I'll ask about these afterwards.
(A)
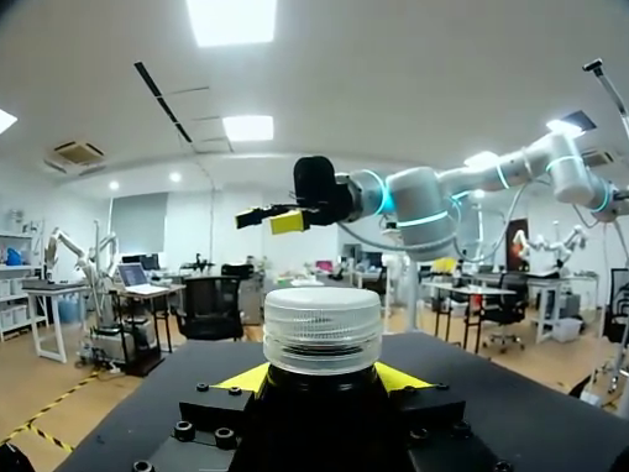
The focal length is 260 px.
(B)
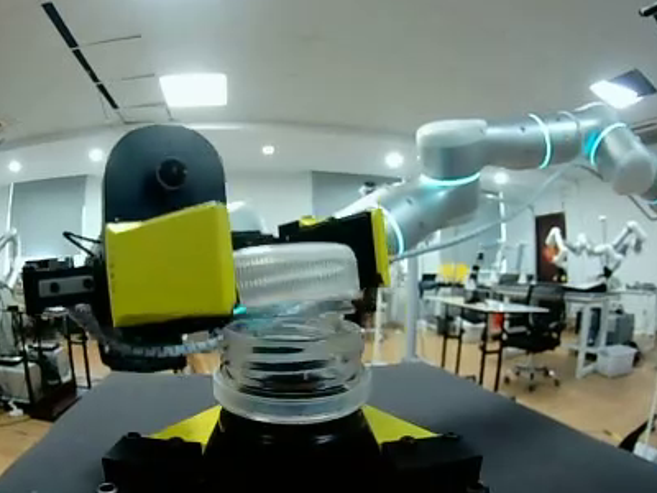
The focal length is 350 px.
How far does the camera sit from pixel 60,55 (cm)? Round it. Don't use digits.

one hundred forty-five centimetres

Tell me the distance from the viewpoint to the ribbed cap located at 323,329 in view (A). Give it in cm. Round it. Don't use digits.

eight centimetres

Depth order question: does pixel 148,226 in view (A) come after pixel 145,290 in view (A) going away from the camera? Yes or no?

yes

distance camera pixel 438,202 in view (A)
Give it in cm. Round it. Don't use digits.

forty-three centimetres

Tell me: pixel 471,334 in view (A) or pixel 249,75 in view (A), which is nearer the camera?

pixel 249,75 in view (A)

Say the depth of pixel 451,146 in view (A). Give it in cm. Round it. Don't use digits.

two hundred eighty centimetres

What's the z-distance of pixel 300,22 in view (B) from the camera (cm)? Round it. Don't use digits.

one hundred seventy-one centimetres

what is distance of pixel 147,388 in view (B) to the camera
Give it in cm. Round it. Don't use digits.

fifty-one centimetres

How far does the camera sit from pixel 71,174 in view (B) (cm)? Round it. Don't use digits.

three hundred twenty-three centimetres

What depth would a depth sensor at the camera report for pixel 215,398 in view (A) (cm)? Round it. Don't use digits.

seven centimetres

